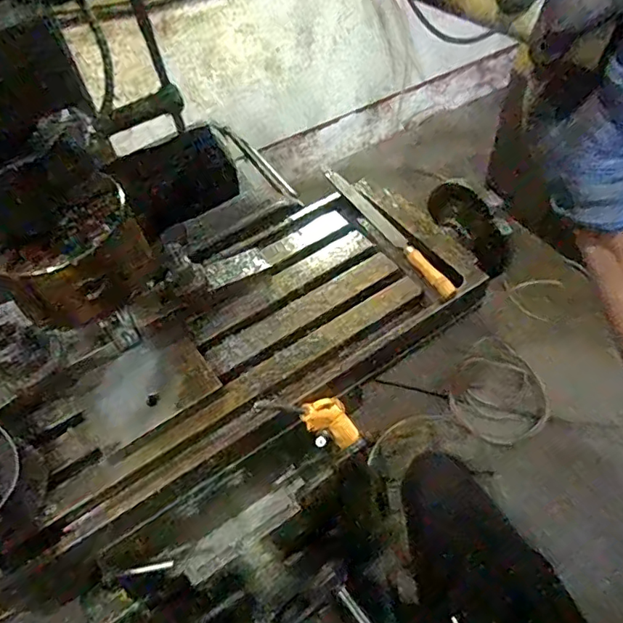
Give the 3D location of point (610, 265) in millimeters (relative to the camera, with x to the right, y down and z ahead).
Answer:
(175, -27, 302)

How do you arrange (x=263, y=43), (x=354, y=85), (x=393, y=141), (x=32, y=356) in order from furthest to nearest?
(x=393, y=141)
(x=354, y=85)
(x=263, y=43)
(x=32, y=356)

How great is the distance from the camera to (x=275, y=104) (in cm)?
185.8

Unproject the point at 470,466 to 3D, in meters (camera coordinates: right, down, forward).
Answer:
(0.370, 0.363, 1.196)

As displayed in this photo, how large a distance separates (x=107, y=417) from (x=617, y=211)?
18.42 inches

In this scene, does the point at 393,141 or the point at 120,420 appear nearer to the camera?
the point at 120,420

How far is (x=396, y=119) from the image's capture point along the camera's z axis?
216.2 cm

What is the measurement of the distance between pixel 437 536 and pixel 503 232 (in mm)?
413

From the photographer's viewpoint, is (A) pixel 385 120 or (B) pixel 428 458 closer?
(B) pixel 428 458

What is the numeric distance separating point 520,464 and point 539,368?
0.275 meters

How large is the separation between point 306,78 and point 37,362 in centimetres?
163.8

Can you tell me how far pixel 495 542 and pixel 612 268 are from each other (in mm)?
475

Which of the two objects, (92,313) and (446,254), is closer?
(92,313)

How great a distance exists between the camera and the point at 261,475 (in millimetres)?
633

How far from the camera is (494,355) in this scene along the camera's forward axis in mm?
1505

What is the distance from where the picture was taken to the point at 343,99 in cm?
200.2

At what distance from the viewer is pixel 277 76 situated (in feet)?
5.874

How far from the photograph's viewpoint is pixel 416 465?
74.5cm

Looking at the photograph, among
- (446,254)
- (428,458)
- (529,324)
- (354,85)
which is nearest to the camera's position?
(446,254)

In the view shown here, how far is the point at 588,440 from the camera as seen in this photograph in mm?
1394

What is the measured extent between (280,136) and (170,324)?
1.536 m

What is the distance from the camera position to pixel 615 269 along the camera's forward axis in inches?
11.88

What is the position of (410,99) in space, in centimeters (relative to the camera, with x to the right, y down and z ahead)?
(40.0, -85.0, 212.5)
